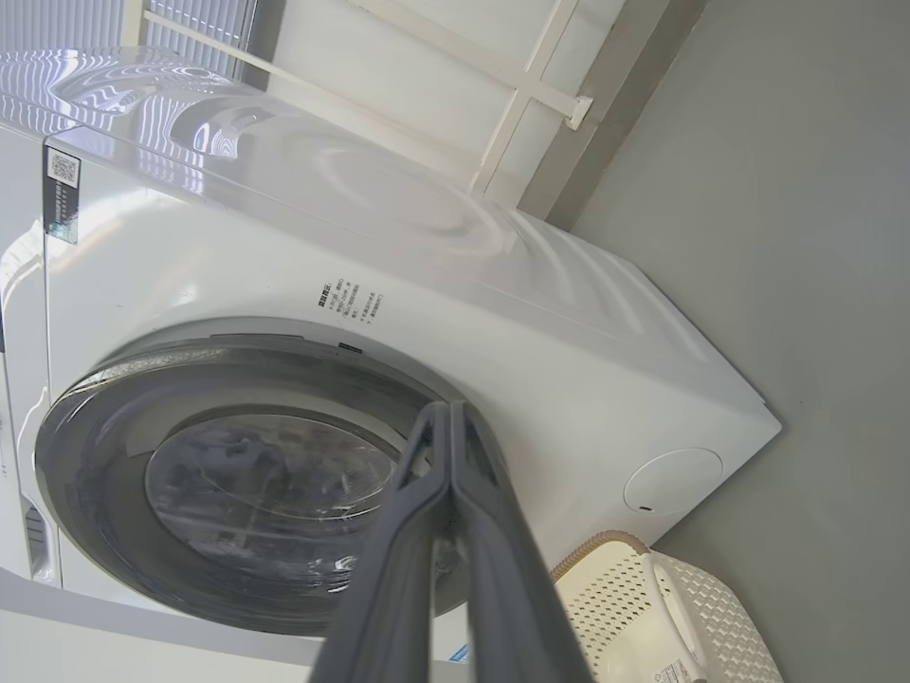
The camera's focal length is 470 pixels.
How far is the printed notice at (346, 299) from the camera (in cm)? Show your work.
Real size ≈ 4.1 cm
Edges: (323, 289), (377, 312)
Size in pixels = √((377 − 323)² + (312 − 289)²) = 59 px
Depth = focal length × real size ÷ size in pixels = 470 × 4.1 ÷ 59 = 32.7 cm
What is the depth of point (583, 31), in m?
0.858
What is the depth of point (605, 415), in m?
0.406
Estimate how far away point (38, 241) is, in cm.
28.9
